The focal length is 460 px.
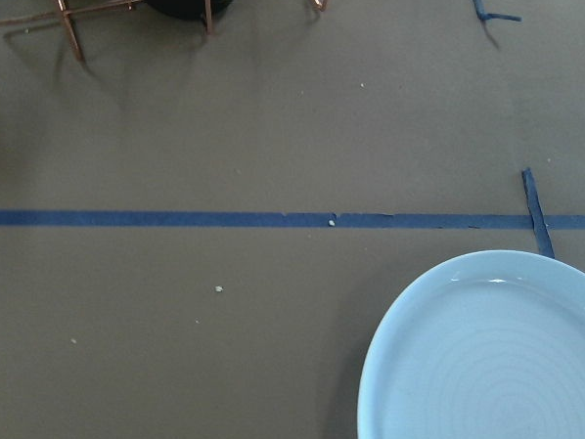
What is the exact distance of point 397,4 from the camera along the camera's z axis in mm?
361

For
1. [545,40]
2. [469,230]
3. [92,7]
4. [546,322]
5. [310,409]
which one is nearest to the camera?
[310,409]

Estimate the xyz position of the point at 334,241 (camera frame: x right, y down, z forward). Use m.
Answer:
(0.025, 0.013, 0.273)

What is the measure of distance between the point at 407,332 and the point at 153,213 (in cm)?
15.8

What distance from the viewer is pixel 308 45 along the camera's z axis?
330mm

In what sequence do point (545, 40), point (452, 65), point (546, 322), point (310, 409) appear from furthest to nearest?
1. point (545, 40)
2. point (452, 65)
3. point (546, 322)
4. point (310, 409)

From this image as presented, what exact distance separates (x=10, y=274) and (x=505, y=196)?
30.1 centimetres

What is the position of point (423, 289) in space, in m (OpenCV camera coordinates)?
(0.072, 0.039, 0.250)

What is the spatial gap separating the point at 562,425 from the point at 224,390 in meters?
0.18

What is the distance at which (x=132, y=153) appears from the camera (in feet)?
0.91

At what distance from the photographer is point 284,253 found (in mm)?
265

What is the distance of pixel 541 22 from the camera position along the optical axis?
378 millimetres

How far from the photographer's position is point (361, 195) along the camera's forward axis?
288mm

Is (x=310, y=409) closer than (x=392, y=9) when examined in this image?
Yes

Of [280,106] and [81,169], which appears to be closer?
[81,169]

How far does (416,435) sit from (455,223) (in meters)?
0.13

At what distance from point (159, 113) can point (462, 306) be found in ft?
0.71

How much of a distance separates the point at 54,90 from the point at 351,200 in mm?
200

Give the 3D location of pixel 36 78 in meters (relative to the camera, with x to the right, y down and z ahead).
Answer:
(-0.163, -0.090, 0.288)

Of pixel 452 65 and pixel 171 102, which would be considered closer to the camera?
pixel 171 102

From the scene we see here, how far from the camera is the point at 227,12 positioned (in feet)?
1.09

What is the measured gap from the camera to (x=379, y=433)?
0.22 meters

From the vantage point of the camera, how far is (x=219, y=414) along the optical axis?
0.23 m
